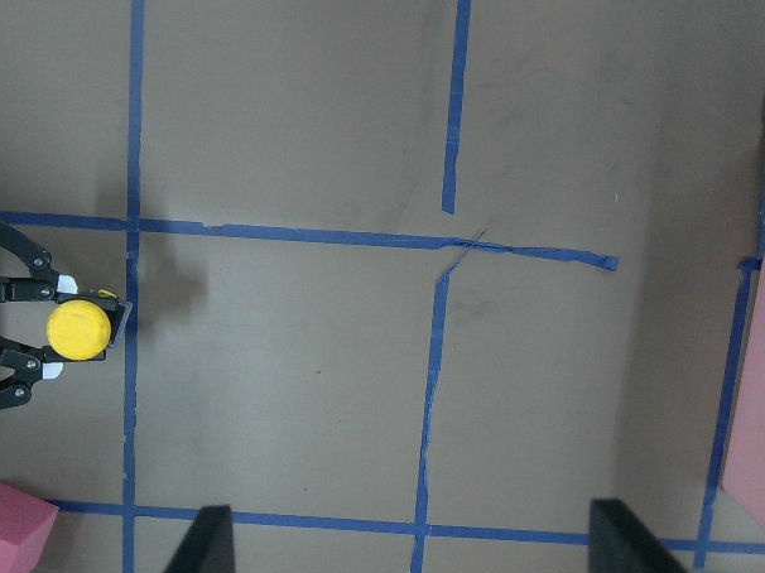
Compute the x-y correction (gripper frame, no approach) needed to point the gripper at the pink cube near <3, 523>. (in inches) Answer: left by 11.4 / down by 5.4
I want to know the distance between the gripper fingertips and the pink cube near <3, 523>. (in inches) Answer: 16.4
